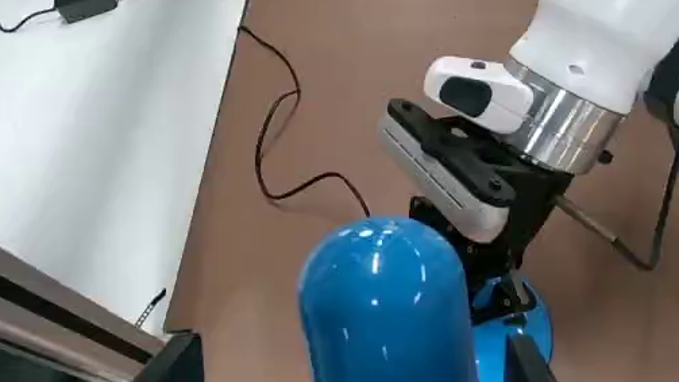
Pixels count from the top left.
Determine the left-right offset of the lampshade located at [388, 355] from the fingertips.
Looks like 0.9 centimeters to the right.
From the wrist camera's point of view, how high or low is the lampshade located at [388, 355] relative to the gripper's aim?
Move 0.1 centimeters down.
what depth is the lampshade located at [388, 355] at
It's 15.0 centimeters away.
